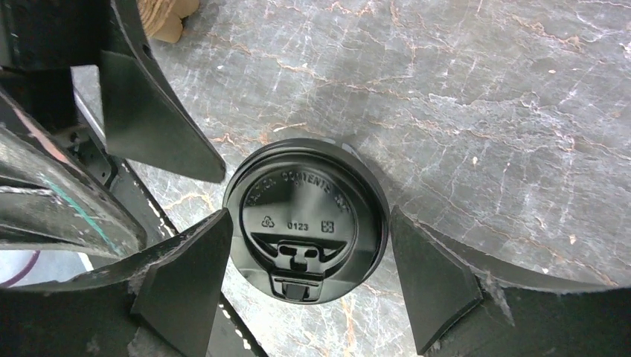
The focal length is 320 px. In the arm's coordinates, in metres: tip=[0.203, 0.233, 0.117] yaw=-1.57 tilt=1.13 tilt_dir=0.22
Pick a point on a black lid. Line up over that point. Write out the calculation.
Black lid: at (305, 202)
Where the gripper would land: (315, 216)
Offset right in the image ≈ -0.004 m
Offset up in the image ≈ 0.006 m
Image right, in the arm's axes = (cos(yaw), sin(yaw)) = (cos(-1.57), sin(-1.57)) = (0.001, -1.000)
Image up, in the arm's axes = (-sin(yaw), cos(yaw)) = (1.000, 0.001)
Move = offset right · image right + offset up · image up = -0.004 · (0.001, -1.000) + 0.006 · (1.000, 0.001) = (0.006, 0.004) m
Target = tip + move = (0.203, 0.233) + (0.006, 0.004) = (0.209, 0.237) m
Distance to move = √(0.006² + 0.004²) = 0.007 m
Already lined up (within 0.02 m)? 0.007 < 0.02, so yes
